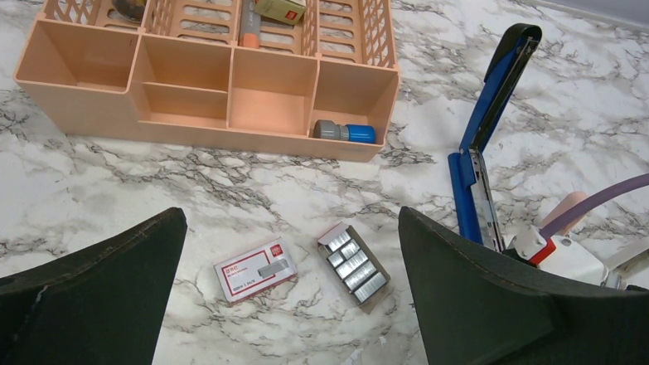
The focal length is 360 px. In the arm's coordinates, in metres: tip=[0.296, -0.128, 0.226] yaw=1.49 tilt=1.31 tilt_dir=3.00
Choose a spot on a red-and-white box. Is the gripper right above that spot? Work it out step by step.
Red-and-white box: at (259, 269)
Spot straight below the gripper: (251, 279)
Gap right in the picture ~ 0.006 m
Gap up in the picture ~ 0.009 m
Picture right, in the arm's axes = (cos(yaw), sin(yaw)) = (cos(1.49), sin(1.49)) = (0.081, 0.997)
Picture up, in the arm's axes = (-sin(yaw), cos(yaw)) = (-0.997, 0.081)
Move = gap right * picture right + gap up * picture up = 0.006 * (0.081, 0.997) + 0.009 * (-0.997, 0.081) = (-0.008, 0.007) m
New position = tip + move = (0.296, -0.128) + (-0.008, 0.007) = (0.288, -0.121) m
Distance to move = sqrt((-0.008)**2 + 0.007**2) = 0.011 m
Lined up (within 0.02 m)? 0.011 < 0.02, so yes
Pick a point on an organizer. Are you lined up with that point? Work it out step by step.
Organizer: at (135, 91)
Spot straight below the gripper: (251, 279)
Gap right in the picture ~ -0.114 m
Gap up in the picture ~ 0.144 m
Picture right, in the arm's axes = (cos(yaw), sin(yaw)) = (cos(1.49), sin(1.49)) = (0.081, 0.997)
Picture up, in the arm's axes = (-sin(yaw), cos(yaw)) = (-0.997, 0.081)
Move = gap right * picture right + gap up * picture up = -0.114 * (0.081, 0.997) + 0.144 * (-0.997, 0.081) = (-0.153, -0.102) m
New position = tip + move = (0.296, -0.128) + (-0.153, -0.102) = (0.143, -0.230) m
Distance to move = sqrt((-0.153)**2 + (-0.102)**2) = 0.184 m
Lined up (within 0.02 m)? 0.184 >= 0.02, so no
